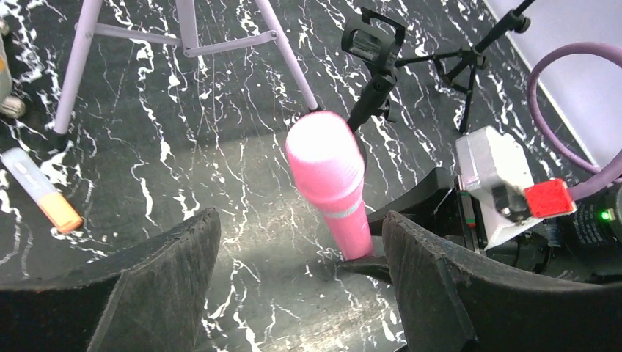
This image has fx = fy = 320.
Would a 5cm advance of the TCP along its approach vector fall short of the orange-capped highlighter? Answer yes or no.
Yes
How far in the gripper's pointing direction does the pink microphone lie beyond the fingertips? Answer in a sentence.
Only counting the approach direction, the pink microphone is forward of the fingertip plane by 3.3cm.
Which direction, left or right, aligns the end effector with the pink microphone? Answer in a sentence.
In this image, the pink microphone sits on the gripper's right.
